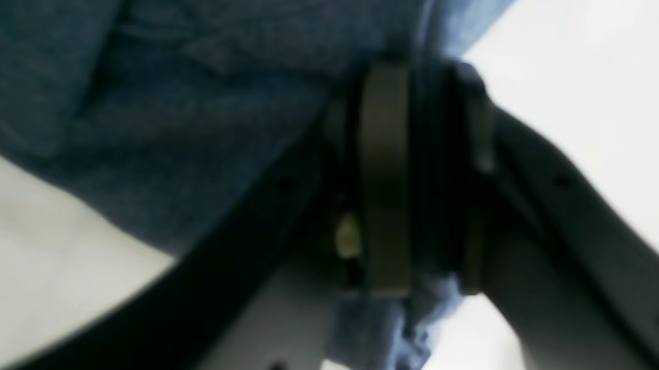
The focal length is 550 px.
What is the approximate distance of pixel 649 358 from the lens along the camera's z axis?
0.051 meters

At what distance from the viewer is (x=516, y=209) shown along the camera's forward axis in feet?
0.252

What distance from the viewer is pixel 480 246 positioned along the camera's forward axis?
0.093 m

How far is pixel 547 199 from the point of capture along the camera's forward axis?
0.244 feet

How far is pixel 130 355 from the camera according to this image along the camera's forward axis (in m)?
0.059

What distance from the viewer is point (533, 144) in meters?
0.086

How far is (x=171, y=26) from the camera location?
132 millimetres

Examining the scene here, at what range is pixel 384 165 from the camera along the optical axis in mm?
88
